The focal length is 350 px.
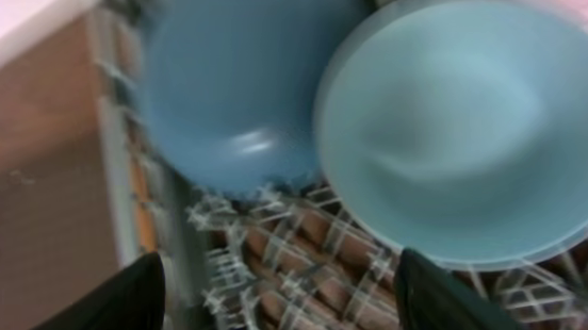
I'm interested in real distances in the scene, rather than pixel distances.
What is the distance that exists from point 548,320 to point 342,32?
0.224 metres

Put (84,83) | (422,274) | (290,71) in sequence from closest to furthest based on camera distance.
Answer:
1. (422,274)
2. (290,71)
3. (84,83)

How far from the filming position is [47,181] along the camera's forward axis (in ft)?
1.325

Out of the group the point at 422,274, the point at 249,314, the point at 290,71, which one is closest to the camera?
the point at 422,274

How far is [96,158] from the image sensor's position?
1.263 feet

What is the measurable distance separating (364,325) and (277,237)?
95mm

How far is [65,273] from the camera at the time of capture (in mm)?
375

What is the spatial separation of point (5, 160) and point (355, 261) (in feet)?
1.532

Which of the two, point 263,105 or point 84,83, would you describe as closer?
point 263,105

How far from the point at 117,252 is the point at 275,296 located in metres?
0.183

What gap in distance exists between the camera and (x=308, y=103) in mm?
208

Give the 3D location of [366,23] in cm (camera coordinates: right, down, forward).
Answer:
(4.6, -8.9, 21.7)

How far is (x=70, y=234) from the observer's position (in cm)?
38.1

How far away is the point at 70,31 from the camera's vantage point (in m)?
0.431

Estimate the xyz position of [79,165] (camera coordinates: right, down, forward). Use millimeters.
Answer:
(-253, 1, 392)

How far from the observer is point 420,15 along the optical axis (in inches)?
6.68

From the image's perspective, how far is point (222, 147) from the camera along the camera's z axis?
0.709 ft

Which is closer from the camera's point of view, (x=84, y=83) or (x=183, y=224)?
(x=183, y=224)

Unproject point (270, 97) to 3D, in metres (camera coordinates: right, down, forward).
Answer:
(-0.015, -0.042, 0.211)

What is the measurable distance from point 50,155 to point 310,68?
372mm

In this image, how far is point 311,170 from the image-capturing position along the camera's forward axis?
0.759ft
